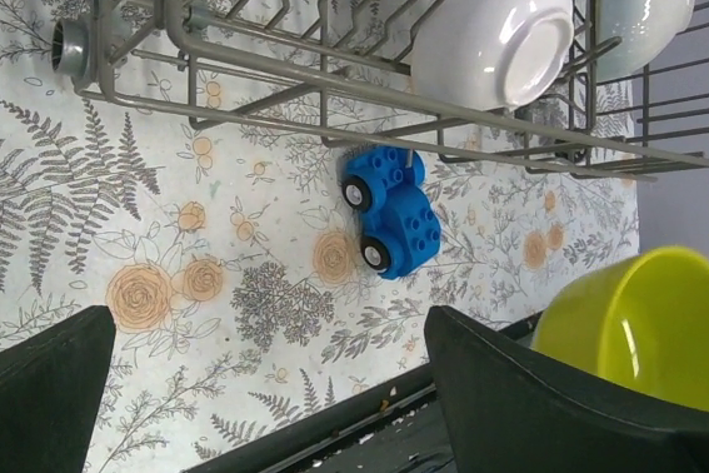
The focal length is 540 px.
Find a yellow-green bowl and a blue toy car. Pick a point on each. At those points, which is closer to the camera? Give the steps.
Yellow-green bowl: pixel (643, 323), depth ≈ 26.0 cm
Blue toy car: pixel (382, 180), depth ≈ 37.5 cm
Depths: 26.0 < 37.5
Closer to the camera: yellow-green bowl
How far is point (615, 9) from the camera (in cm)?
39.7
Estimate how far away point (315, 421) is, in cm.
39.5
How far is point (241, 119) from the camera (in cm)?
30.5
